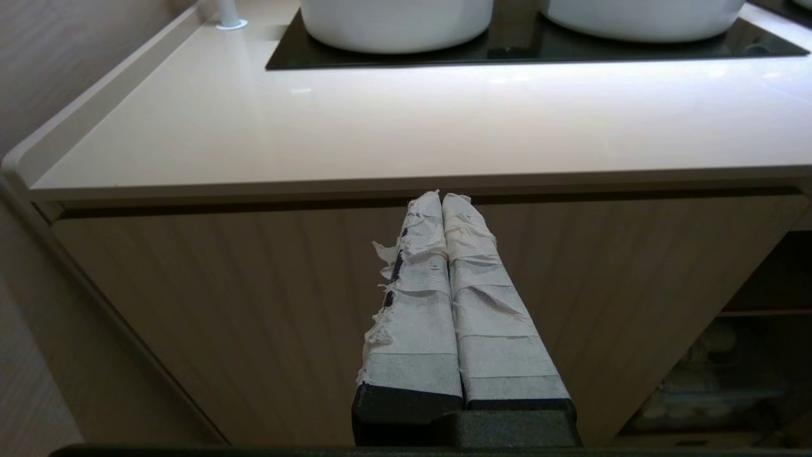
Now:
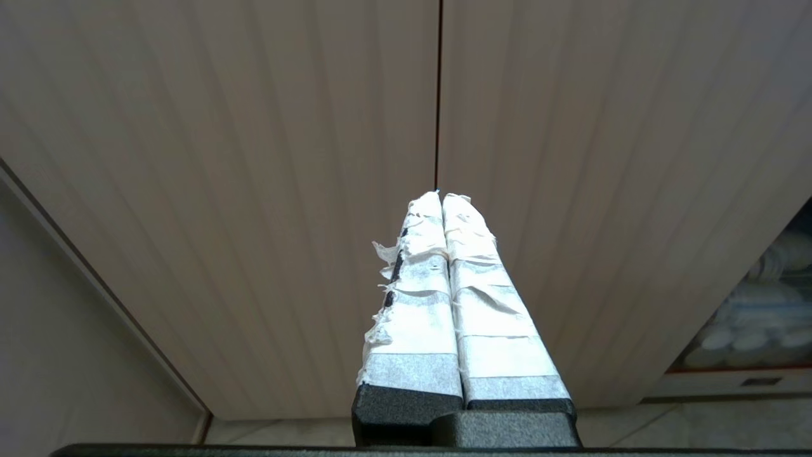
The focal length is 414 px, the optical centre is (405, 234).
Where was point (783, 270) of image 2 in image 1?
[707, 354]
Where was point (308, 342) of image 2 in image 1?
[333, 427]
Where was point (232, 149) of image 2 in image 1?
[292, 335]
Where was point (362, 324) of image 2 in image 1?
hidden
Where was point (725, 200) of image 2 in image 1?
[632, 351]
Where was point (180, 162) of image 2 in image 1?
[256, 340]
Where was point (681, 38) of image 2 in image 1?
[584, 284]
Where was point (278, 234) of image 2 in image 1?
[317, 373]
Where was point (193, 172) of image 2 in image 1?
[264, 345]
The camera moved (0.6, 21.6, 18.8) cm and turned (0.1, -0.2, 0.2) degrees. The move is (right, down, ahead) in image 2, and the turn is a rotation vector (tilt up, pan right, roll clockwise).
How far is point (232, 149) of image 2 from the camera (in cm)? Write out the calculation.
Match in image 1: (292, 335)
Lens distortion: small
Without the rotation = (292, 335) rotated by (-0.1, 0.2, -0.2) degrees = (294, 336)
Parallax in y = 336 - 149 = 187 px
Pixels from centre = 336 - 234 = 102 px
Depth = (focal length * move down - pixels from centre * move ahead) / parallax = (414 * 21.6 - 102 * 18.8) / 187 = (8942.4 - 1917.6) / 187 = 7024.8 / 187 = 37.6 cm
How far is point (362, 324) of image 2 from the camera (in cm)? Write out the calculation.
Match in image 1: hidden, so can't triangulate
Depth by eye ~ 57.3 cm
